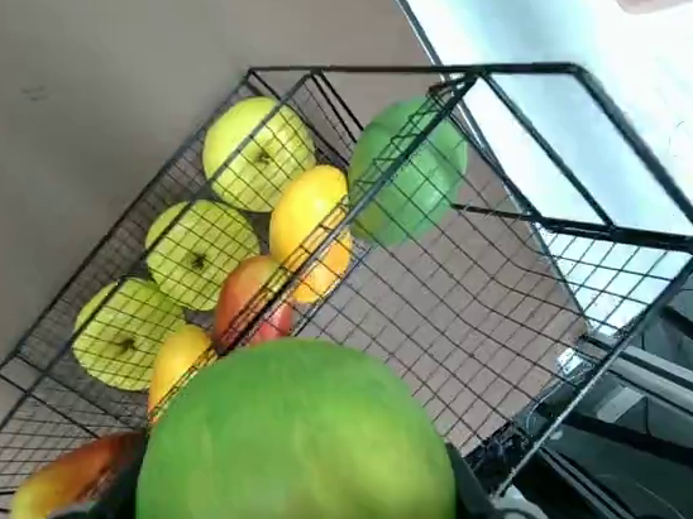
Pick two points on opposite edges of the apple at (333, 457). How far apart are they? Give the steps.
Real size ≈ 7.1 cm
Opposite edges: (144, 457), (448, 457)
Apparent size = 448 − 144 = 304 px
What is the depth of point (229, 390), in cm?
11.3
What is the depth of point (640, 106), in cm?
64.2
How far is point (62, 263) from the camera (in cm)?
52.7
